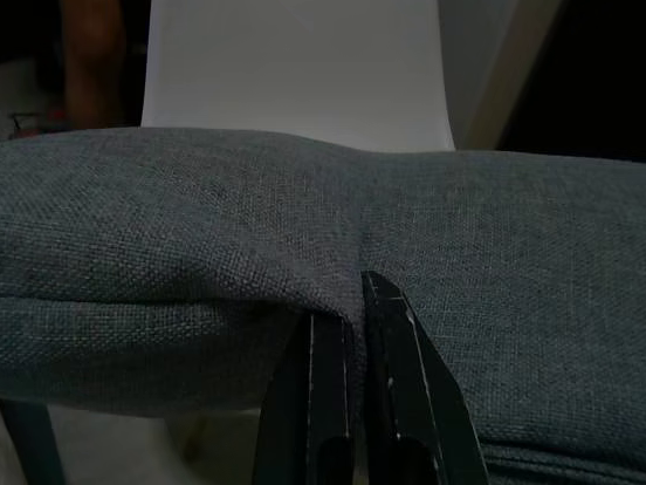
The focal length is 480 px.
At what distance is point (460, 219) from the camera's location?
133 mm

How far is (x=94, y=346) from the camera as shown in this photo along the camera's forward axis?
0.283ft

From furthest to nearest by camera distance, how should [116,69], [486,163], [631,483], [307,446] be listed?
[116,69] → [486,163] → [631,483] → [307,446]

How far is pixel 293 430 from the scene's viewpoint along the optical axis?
0.07 m

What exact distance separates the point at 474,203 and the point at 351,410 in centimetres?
8.3

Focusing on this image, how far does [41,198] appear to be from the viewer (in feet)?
0.30

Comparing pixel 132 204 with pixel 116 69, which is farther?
pixel 116 69

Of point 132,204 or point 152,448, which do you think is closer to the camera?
point 132,204

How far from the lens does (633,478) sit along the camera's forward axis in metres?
0.09

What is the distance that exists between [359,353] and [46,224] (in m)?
0.06

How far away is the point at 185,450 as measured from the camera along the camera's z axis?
0.88m

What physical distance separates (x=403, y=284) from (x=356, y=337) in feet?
0.12

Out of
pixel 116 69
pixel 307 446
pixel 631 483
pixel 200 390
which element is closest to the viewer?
pixel 307 446

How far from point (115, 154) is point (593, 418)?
116 millimetres

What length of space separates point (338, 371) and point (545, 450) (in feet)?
0.15

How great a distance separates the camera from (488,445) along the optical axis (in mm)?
90

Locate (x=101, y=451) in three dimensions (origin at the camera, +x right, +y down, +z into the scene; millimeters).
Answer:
(-406, 382, 872)

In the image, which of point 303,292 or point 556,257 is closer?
point 303,292

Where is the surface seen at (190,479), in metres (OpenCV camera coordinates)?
(-0.238, 0.424, 0.856)

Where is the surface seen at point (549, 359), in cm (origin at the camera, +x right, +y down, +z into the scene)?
(4.7, 2.4, 10.1)

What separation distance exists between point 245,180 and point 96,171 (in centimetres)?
3.2

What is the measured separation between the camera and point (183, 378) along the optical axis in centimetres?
10.4

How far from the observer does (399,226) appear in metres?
0.13
